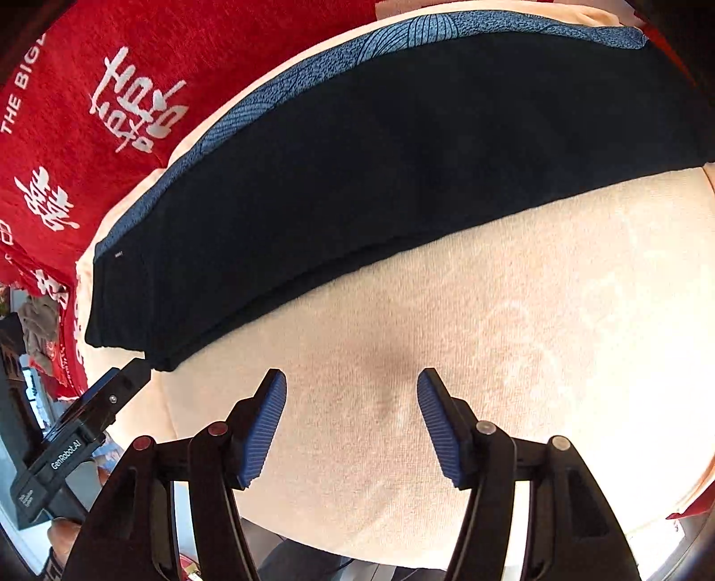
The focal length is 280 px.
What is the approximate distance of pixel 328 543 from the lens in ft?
0.583

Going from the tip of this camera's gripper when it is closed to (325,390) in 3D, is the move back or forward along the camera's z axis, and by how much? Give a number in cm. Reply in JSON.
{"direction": "forward", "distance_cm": 5.1}

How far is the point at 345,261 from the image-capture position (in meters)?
0.167

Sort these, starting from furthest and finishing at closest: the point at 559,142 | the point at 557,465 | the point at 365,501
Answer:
the point at 365,501
the point at 559,142
the point at 557,465

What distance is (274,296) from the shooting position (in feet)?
0.630

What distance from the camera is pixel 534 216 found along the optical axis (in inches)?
4.91

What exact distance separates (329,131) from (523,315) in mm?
164

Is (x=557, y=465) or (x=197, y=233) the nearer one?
(x=557, y=465)

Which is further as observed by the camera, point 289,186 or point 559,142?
point 289,186

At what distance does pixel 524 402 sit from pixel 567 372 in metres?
0.030

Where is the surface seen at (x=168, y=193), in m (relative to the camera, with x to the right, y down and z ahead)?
(-0.201, -0.124, 0.232)

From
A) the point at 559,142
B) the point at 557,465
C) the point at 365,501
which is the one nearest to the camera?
the point at 557,465

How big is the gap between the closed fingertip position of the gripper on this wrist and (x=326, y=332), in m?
0.057

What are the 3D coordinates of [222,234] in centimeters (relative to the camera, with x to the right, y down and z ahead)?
(-11.0, -6.0, 20.7)

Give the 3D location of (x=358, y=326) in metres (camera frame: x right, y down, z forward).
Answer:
(0.003, 0.012, 0.171)

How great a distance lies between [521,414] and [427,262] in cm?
10.3

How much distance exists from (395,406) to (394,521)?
0.315ft

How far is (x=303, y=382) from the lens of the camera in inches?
7.35

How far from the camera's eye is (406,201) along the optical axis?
0.147 meters

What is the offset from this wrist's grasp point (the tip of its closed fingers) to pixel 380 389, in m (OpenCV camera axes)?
(0.015, 0.015, 0.036)

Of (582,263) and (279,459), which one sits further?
(279,459)

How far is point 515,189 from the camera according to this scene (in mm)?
119

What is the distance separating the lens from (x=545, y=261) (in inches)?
4.84

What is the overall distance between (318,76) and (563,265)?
206 millimetres

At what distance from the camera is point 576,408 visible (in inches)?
4.28

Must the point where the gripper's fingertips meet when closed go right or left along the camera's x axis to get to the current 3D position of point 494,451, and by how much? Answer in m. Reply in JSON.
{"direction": "right", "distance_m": 0.040}

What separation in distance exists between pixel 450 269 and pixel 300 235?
0.322ft
